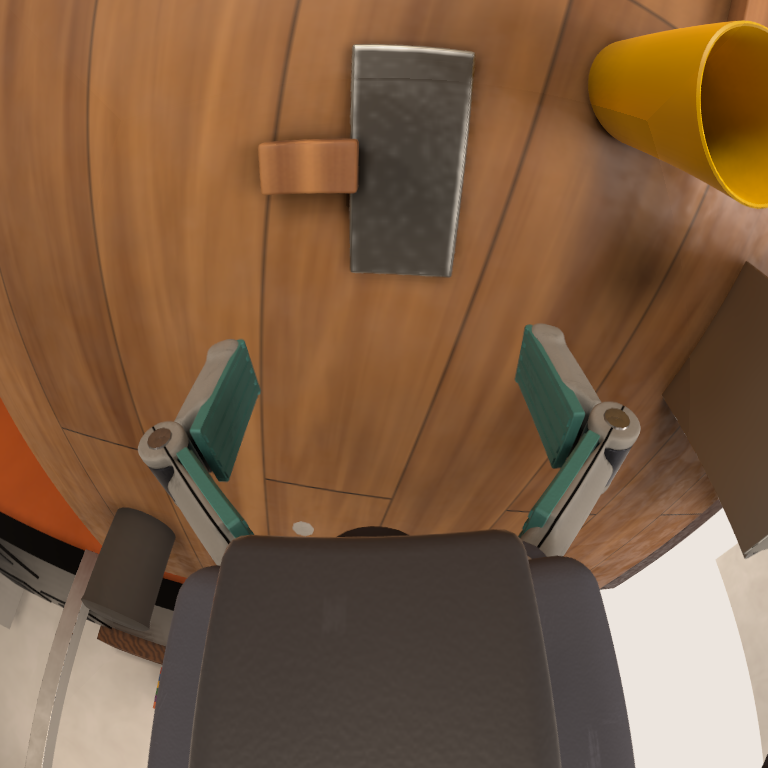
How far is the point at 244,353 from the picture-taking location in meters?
0.128

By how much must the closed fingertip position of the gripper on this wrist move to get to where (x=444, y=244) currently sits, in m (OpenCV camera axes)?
(0.033, -0.068, 0.070)

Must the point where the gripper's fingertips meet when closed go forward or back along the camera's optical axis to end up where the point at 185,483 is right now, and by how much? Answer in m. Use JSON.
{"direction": "back", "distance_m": 0.053}

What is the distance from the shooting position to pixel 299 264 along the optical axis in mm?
223

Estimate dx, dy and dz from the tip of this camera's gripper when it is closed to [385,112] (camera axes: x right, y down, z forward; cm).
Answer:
(0.0, -12.4, 2.3)

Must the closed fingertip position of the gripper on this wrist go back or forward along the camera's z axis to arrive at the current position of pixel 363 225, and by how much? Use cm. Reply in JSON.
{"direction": "forward", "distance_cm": 6.4}

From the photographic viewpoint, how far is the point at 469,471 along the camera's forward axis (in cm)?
35.2

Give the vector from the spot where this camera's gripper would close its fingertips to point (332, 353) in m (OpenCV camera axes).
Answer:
(-0.036, -0.012, 0.130)

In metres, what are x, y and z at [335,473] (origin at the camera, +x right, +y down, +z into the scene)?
(-0.046, 0.084, 0.359)

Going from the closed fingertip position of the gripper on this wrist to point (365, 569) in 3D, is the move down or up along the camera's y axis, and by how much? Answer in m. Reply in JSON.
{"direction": "down", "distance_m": 0.027}

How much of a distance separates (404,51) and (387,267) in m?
0.121

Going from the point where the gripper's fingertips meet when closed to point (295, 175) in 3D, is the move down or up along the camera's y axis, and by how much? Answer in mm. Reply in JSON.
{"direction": "up", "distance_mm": 94}

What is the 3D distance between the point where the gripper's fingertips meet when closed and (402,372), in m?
0.141

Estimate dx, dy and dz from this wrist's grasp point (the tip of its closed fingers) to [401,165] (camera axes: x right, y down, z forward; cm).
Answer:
(0.9, -10.2, 4.2)

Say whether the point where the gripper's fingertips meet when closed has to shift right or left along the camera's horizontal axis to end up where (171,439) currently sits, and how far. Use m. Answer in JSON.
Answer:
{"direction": "left", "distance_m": 0.057}

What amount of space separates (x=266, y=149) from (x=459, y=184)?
100 millimetres

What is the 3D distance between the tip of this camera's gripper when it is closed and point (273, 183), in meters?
0.114

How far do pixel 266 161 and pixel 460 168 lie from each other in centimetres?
9.8

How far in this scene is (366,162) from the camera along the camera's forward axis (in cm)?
17.7

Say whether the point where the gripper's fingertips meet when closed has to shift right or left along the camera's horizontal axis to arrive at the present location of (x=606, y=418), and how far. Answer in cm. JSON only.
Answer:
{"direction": "right", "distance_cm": 5.7}
